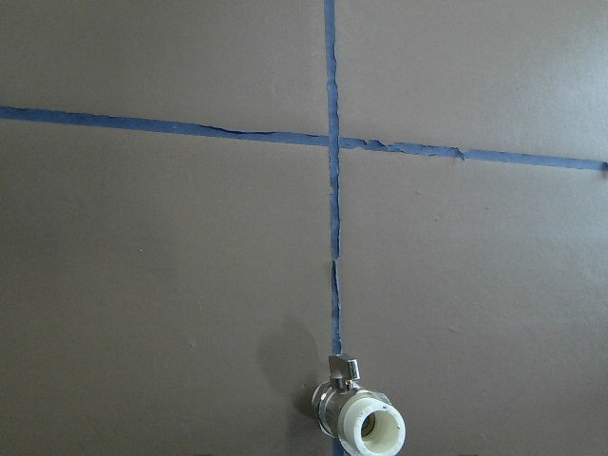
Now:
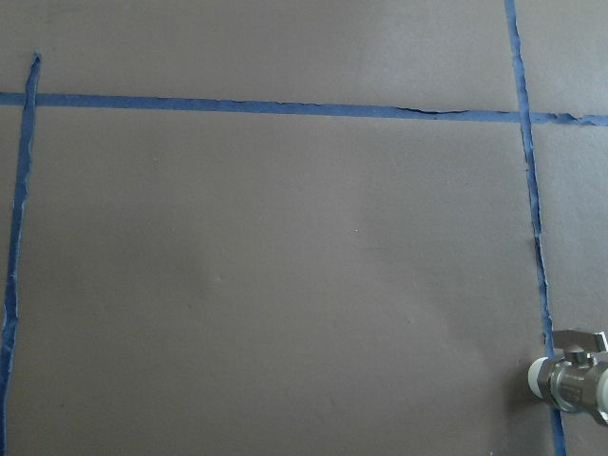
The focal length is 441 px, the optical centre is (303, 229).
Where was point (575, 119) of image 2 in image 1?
[384, 146]
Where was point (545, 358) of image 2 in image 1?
[324, 383]
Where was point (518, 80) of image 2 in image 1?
[330, 104]
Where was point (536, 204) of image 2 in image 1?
[336, 228]
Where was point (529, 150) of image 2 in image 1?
[335, 174]
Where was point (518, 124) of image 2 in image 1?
[326, 148]
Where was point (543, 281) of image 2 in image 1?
[337, 305]
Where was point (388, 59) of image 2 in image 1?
[194, 74]
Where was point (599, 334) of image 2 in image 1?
[352, 362]
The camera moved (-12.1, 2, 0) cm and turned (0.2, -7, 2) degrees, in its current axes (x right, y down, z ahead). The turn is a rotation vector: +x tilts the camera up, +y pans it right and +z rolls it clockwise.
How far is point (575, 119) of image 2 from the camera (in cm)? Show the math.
In image 1: (384, 146)
Lens distortion: small
With the camera's turn undone = (384, 146) rotated by (-0.2, 7, -2) degrees = (438, 141)
Disparity in x = 438 - 575 = -137 px
Pixels from centre = 438 - 303 = 135 px
Depth = (focal length * move right - pixels from centre * move ahead) / disparity = (441 * (-12.1) - 135 * 0) / (-137) = (-5336.1 - 0) / (-137) = -5336.1 / (-137) = 38.9 cm
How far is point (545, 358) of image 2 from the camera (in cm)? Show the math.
In image 1: (324, 383)
Lens distortion: small
With the camera's turn undone = (324, 383) rotated by (-0.2, 7, -2) degrees = (384, 385)
Disparity in x = 384 - 545 = -161 px
Pixels from centre = 384 - 303 = 81 px
Depth = (focal length * move right - pixels from centre * move ahead) / disparity = (441 * (-12.1) - 81 * 0) / (-161) = (-5336.1 - 0) / (-161) = -5336.1 / (-161) = 33.1 cm
